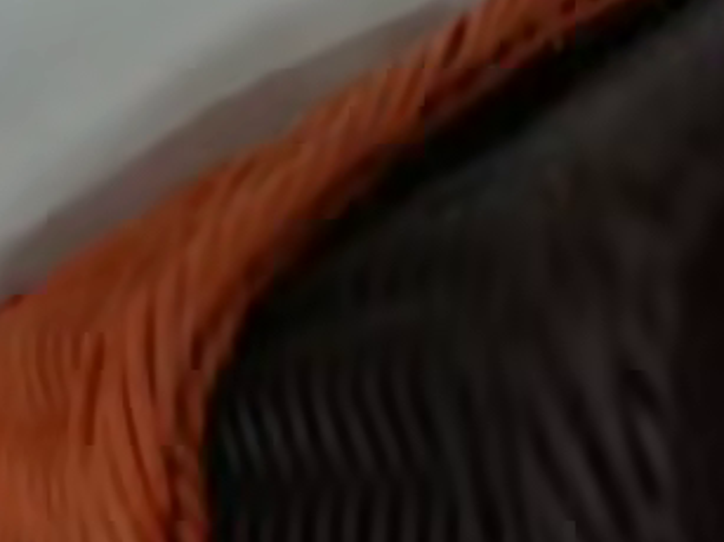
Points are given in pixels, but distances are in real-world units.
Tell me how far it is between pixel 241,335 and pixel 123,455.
They're about 23 millimeters apart.
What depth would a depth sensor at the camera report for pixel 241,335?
That's 192 millimeters.
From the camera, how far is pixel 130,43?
Approximately 291 millimeters.
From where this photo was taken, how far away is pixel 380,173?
It's 221 millimeters away.
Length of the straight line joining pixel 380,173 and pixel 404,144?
Straight line: 8 millimeters.
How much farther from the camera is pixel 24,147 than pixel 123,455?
by 90 millimeters
